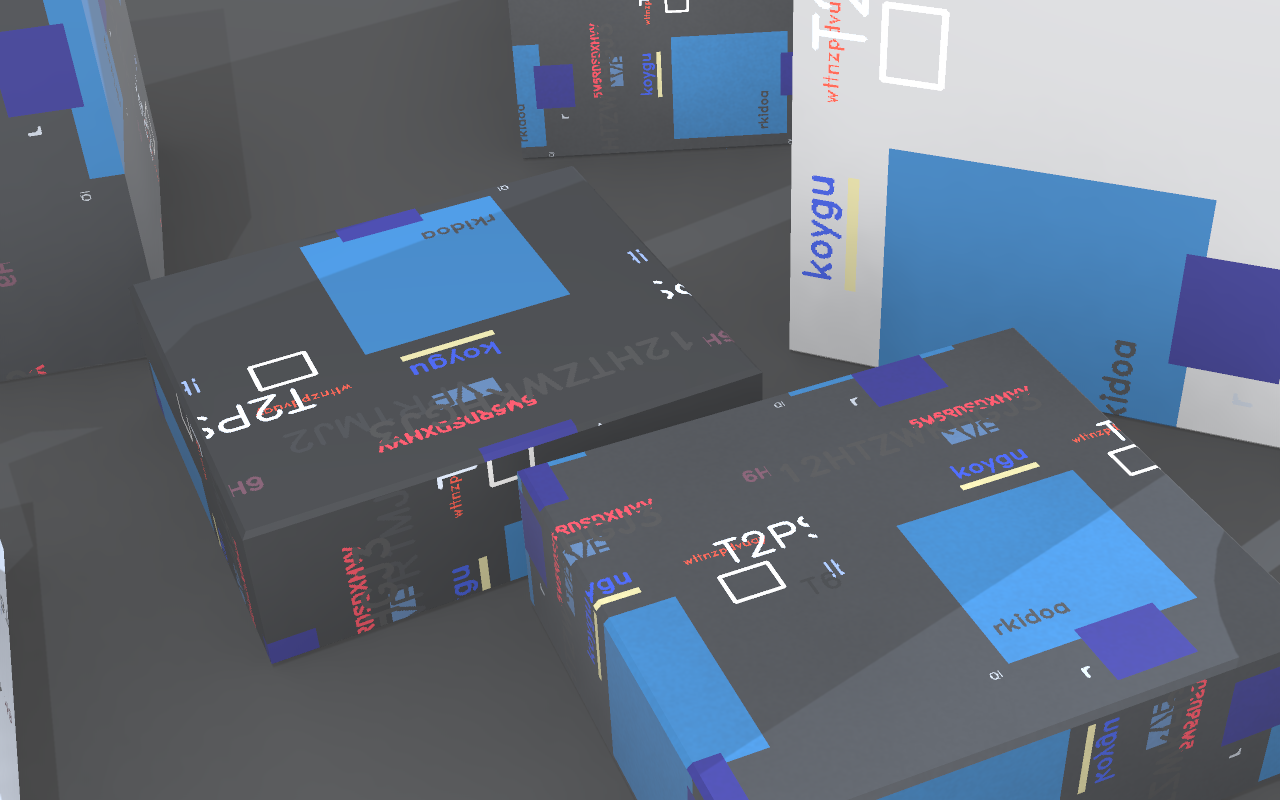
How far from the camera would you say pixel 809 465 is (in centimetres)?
25.6

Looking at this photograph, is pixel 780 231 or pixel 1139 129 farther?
pixel 780 231

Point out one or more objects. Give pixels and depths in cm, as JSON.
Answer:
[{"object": "box", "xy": [417, 393], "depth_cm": 27.6}]

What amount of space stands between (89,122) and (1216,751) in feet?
0.671

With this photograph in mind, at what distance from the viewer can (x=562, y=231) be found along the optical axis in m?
0.312

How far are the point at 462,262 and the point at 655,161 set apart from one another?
89 millimetres

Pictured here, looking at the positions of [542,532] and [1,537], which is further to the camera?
[1,537]

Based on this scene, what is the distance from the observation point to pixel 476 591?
0.277 meters

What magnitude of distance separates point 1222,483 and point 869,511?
7.7 cm

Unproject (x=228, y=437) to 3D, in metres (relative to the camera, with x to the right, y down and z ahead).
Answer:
(-0.062, 0.006, 0.269)

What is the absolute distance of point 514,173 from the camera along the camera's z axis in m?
0.381

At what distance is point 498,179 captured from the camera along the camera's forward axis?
380 mm

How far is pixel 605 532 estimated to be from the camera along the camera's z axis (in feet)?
0.808

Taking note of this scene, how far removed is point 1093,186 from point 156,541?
0.529 ft

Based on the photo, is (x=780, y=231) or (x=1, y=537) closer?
(x=1, y=537)

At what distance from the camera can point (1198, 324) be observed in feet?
0.949

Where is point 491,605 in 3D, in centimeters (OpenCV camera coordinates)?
(-2.3, 3.2, 27.6)

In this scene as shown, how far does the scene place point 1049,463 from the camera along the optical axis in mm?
254
